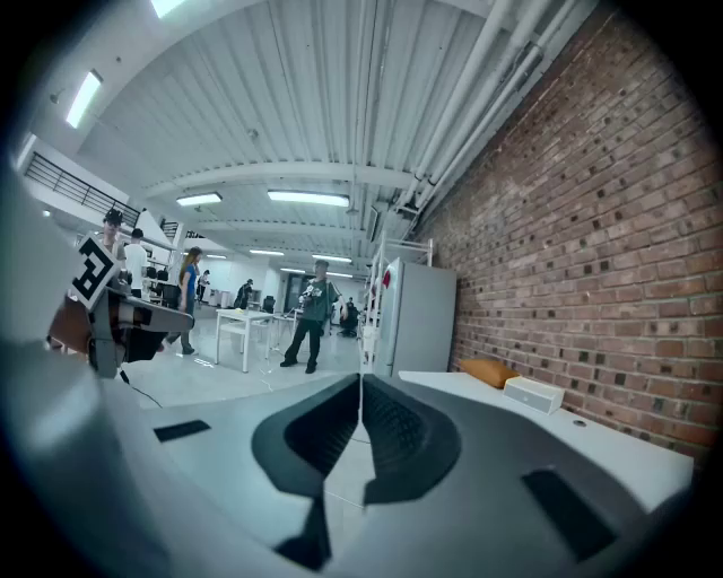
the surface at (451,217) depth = 1.67 m
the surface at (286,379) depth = 2.00 m
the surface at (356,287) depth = 4.88 m
